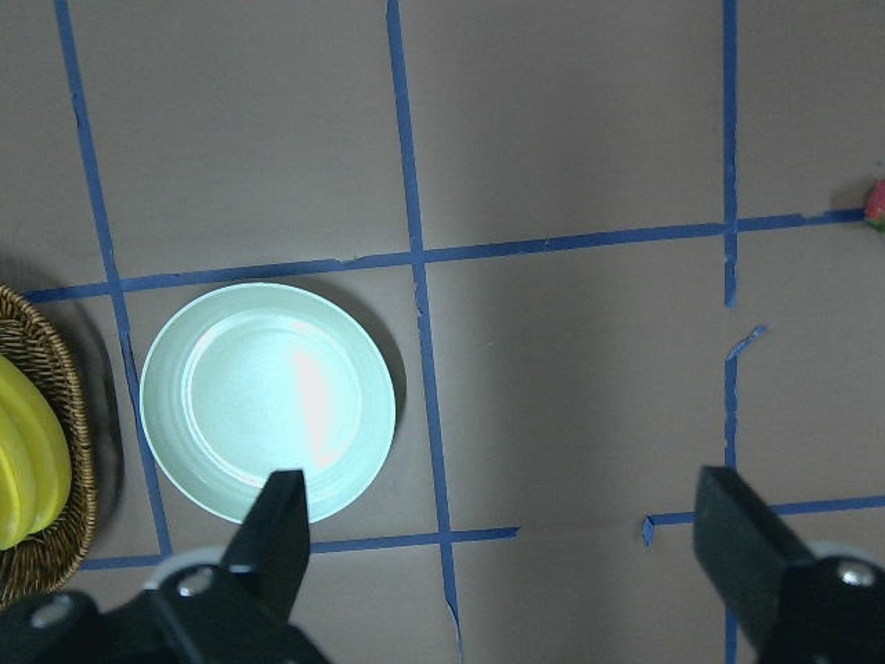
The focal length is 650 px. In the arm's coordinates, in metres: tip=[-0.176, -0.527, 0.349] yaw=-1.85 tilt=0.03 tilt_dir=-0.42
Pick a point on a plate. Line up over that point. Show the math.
Plate: at (266, 381)
Spot straight below the gripper: (477, 299)
Gap right in the picture ~ -0.166 m
Gap up in the picture ~ -0.062 m
Picture right, in the arm's axes = (cos(yaw), sin(yaw)) = (cos(-1.85), sin(-1.85)) = (-0.276, -0.961)
Picture up, in the arm's axes = (-sin(yaw), cos(yaw)) = (0.961, -0.276)
Move = gap right * picture right + gap up * picture up = -0.166 * (-0.276, -0.961) + (-0.062) * (0.961, -0.276) = (-0.014, 0.177) m
Target = tip + move = (-0.176, -0.527) + (-0.014, 0.177) = (-0.190, -0.350) m
Length of the move = sqrt((-0.014)**2 + 0.177**2) = 0.178 m
Already lined up (within 0.02 m)? 0.178 >= 0.02, so no
